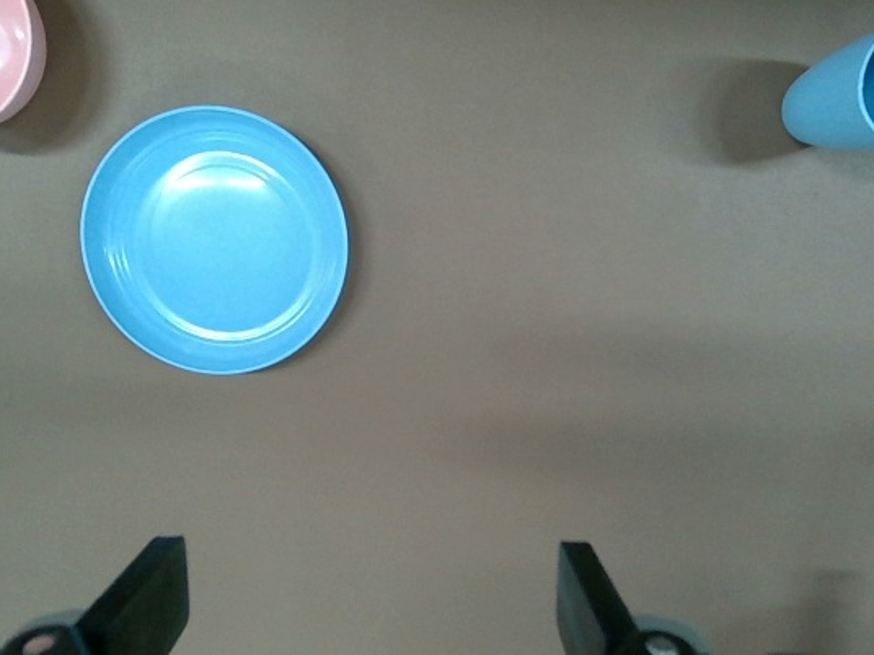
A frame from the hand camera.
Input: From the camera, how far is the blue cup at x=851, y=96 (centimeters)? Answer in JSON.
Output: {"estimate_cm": 38.5}
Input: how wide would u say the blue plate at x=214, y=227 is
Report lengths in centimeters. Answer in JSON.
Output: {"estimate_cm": 19.8}
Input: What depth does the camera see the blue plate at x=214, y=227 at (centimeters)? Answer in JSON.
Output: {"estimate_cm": 48.5}
